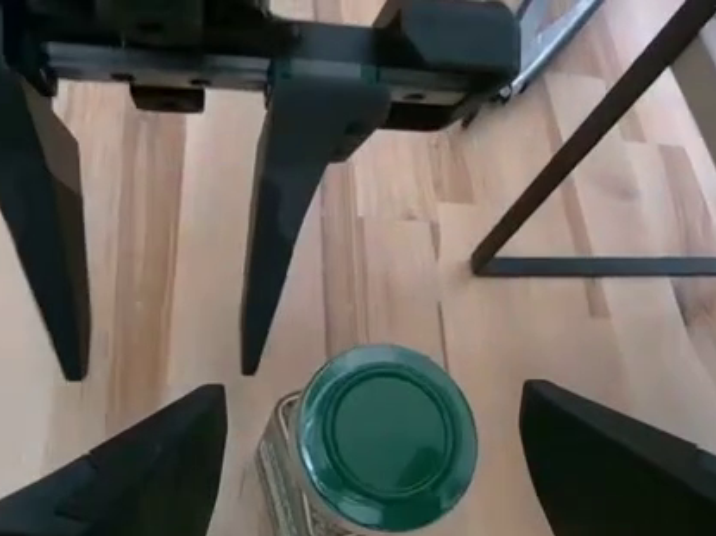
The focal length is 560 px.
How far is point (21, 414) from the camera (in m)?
0.222
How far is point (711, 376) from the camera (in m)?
0.289
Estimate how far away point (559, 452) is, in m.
0.092
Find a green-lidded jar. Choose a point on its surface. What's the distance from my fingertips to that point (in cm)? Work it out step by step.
Where the fingertips would meet: at (380, 406), depth: about 10.9 cm
Green-lidded jar: at (370, 445), depth: about 13.2 cm
Forward = object depth - fingertip depth = 13.2 - 10.9 = 2.3 cm
Right of the fingertips: about 0.0 cm
Down from the fingertips: about 1.3 cm
Total distance = sqrt(forward^2 + right^2 + down^2) = sqrt(2.3^2 + 0.0^2 + 1.3^2) = 2.6 cm
